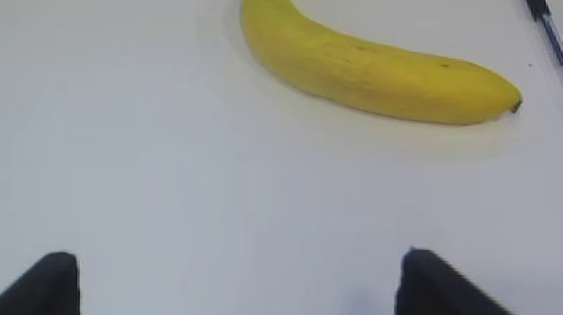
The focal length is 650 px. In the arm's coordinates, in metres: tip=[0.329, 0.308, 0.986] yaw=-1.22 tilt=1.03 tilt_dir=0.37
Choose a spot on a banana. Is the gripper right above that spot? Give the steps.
Banana: pixel (370, 61)
Going straight down, the gripper lands: below the picture
Error right in the picture ~ 0.075 m
Error up in the picture ~ 0.220 m
Picture right, in the arm's axes = (cos(yaw), sin(yaw)) = (cos(-1.22), sin(-1.22)) = (0.344, -0.939)
Picture up, in the arm's axes = (-sin(yaw), cos(yaw)) = (0.939, 0.344)
Move = error right * picture right + error up * picture up = 0.075 * (0.344, -0.939) + 0.220 * (0.939, 0.344) = (0.232, 0.005) m
Goal = tip + move = (0.329, 0.308) + (0.232, 0.005) = (0.561, 0.313) m
Length of the move = sqrt(0.232**2 + 0.005**2) = 0.232 m
Lined up (within 0.02 m)? 0.232 >= 0.02, so no
